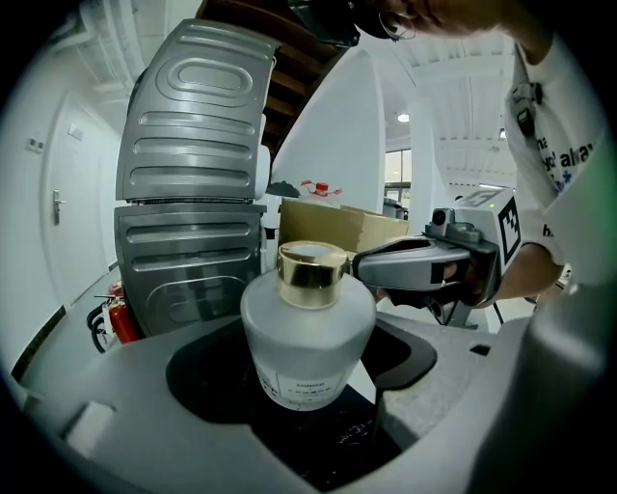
From the camera, how far is the gold cap? Tell me briefly. Answer "skip" if you can't see it. Answer: The camera is 5.3 cm from the gold cap.
i need the depth for the point at 217,132
Tell me briefly. Answer: About 35.8 cm from the camera.
Compute the depth of the point at 196,222 in camera coordinates. Tell me briefly. Answer: About 39.0 cm.
For this image, determine the depth of the cardboard box. Tell me briefly. Answer "skip" if you can't see it. Answer: 53.4 cm.
